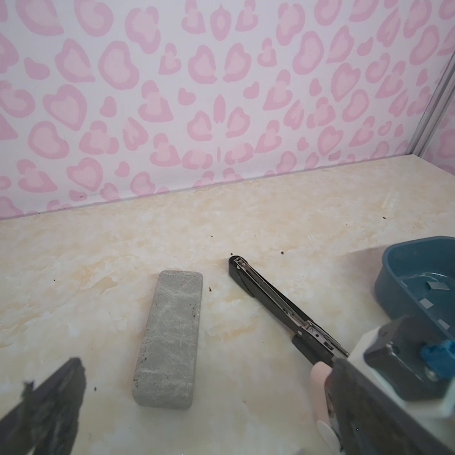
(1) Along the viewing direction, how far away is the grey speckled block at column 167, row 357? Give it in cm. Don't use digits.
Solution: Twenty-nine centimetres.
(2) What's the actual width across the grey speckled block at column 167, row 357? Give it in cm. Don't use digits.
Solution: Six centimetres.
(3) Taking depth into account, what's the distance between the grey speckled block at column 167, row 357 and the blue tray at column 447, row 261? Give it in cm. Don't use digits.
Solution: Forty-four centimetres.
